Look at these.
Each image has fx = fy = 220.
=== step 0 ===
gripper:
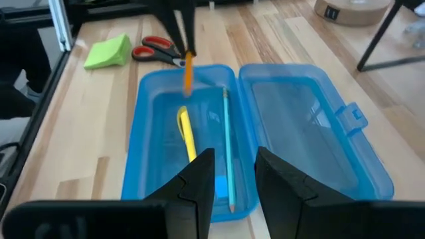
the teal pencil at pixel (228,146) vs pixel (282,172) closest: Pixel (282,172).
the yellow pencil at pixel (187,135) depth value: 28 cm.
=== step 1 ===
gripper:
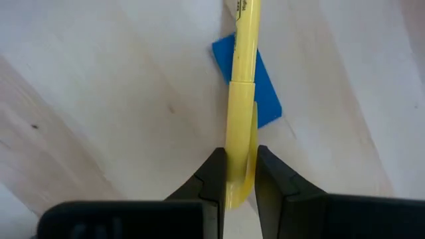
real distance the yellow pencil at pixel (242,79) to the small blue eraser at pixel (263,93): 2 cm.
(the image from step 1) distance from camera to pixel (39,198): 10 cm.
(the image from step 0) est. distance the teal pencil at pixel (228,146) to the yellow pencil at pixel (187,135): 5 cm.
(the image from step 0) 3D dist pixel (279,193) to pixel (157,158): 23 cm.
